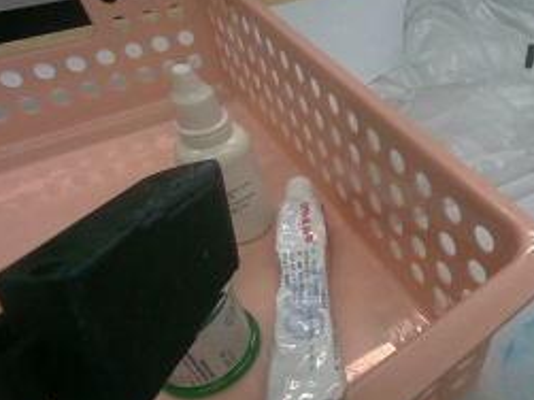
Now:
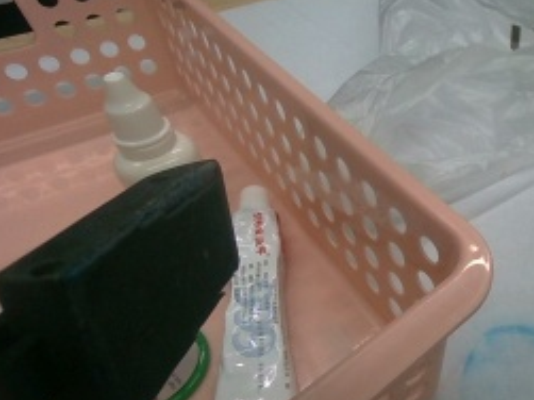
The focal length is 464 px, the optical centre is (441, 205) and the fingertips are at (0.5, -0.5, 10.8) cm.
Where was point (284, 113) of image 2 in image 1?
[336, 106]
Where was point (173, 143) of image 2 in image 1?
[230, 133]
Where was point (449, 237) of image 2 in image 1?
[508, 226]
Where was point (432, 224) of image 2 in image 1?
[490, 214]
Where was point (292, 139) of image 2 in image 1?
[343, 131]
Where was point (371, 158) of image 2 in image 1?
[428, 150]
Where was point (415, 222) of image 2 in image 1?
[471, 212]
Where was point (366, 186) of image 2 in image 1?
[421, 177]
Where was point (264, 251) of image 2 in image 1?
[311, 239]
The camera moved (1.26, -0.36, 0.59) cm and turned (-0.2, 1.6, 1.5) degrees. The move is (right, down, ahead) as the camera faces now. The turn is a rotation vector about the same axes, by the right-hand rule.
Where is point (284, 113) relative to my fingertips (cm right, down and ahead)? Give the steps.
In image 1: (336, 106)
Lens distortion: small
Corrected for the turn = (336, 106) rotated by (0.2, -1.6, -1.5) degrees = (320, 107)
Disparity in x = 320 − 284 = 36 px
Pixels from centre = 320 − 441 = -121 px
Depth = (focal length × move right − pixels from centre × move ahead) ÷ disparity = (464 × 1.26 − (-121) × 0.59) ÷ 36 = (584.64 − (-71.39)) ÷ 36 = 656.03 ÷ 36 = 18.2 cm
Right of the camera = (x − centre x) × depth ÷ focal length = (284 − 441) × 18.2 ÷ 464 = -6.2 cm
Down from the camera = (y − centre y) × depth ÷ focal length = (113 − 205) × 18.2 ÷ 464 = -3.6 cm
From the fingertips = (right, down, depth) − fingertips = (-6.2, -3.6, 18.2) − (0.5, -0.5, 10.8) = (-6.7, -3.1, 7.4) cm
Between the fingers? no
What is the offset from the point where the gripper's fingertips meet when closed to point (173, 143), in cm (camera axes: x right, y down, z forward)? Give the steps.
In image 1: (230, 133)
Lens distortion: small
Corrected for the turn = (230, 133) rotated by (0.2, -1.6, -1.5) degrees = (212, 136)
Disparity in x = 212 − 173 = 39 px
Pixels from centre = 212 − 441 = -229 px
Depth = (focal length × move right − pixels from centre × move ahead) ÷ disparity = (464 × 1.26 − (-229) × 0.59) ÷ 39 = (584.64 − (-135.11)) ÷ 39 = 719.75 ÷ 39 = 18.5 cm
Right of the camera = (x − centre x) × depth ÷ focal length = (173 − 441) × 18.5 ÷ 464 = -10.7 cm
Down from the camera = (y − centre y) × depth ÷ focal length = (143 − 205) × 18.5 ÷ 464 = -2.5 cm
From the fingertips = (right, down, depth) − fingertips = (-10.7, -2.5, 18.5) − (0.5, -0.5, 10.8) = (-11.2, -2.0, 7.7) cm
Between the fingers? no
